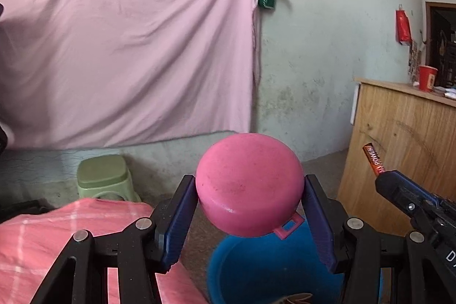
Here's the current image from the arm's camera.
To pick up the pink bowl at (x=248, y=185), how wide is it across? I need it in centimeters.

4.8cm.

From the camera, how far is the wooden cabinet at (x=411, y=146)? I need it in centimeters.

46.6cm.

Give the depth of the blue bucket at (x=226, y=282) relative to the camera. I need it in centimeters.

29.0cm.

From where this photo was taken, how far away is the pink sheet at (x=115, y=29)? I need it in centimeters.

76.3cm.

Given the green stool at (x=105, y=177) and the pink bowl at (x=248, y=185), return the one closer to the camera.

The pink bowl.

